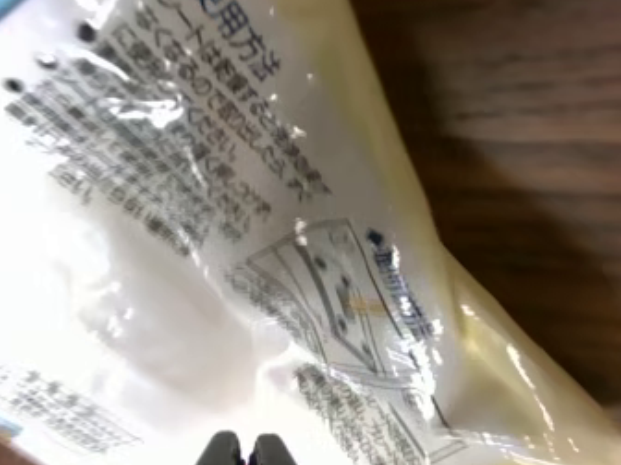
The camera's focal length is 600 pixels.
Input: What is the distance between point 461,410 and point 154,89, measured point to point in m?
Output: 0.079
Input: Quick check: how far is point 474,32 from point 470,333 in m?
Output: 0.049
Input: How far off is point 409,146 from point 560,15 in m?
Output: 0.029
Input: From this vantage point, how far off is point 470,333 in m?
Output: 0.107
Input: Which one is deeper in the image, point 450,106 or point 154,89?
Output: point 450,106
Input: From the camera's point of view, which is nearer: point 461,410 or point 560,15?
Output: point 560,15
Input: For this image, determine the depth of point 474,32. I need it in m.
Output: 0.093
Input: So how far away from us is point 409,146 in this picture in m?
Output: 0.106
